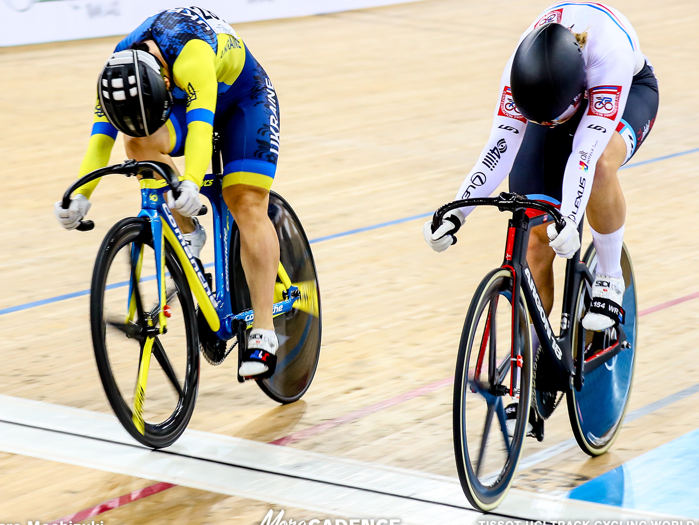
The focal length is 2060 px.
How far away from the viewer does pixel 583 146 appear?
5375mm

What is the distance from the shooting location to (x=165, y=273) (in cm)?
596

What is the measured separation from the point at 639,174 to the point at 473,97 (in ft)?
16.1

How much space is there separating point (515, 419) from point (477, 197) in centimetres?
59

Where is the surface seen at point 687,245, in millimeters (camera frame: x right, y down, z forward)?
(1705, -83, 10442)

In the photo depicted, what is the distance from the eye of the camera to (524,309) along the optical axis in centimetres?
532

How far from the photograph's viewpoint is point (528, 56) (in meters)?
5.24

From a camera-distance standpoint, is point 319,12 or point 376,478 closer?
point 376,478

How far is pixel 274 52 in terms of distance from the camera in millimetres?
21602

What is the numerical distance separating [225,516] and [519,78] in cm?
136

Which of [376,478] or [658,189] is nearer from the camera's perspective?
[376,478]

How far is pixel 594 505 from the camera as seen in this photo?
215 inches

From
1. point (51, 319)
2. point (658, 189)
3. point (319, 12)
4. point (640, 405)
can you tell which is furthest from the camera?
point (319, 12)

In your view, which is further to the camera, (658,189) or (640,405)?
(658,189)

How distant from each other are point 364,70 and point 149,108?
1483 centimetres

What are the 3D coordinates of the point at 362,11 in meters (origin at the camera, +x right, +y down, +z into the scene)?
(0.17, -3.24, 26.60)

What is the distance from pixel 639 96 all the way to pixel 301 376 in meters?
1.74

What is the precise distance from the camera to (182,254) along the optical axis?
606 cm

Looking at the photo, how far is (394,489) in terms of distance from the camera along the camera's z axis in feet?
18.6

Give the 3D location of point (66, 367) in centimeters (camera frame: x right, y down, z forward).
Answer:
(-106, 39, 768)

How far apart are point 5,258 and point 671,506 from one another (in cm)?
569

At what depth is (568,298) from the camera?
591 centimetres

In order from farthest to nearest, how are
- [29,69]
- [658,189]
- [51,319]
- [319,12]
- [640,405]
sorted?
1. [319,12]
2. [29,69]
3. [658,189]
4. [51,319]
5. [640,405]
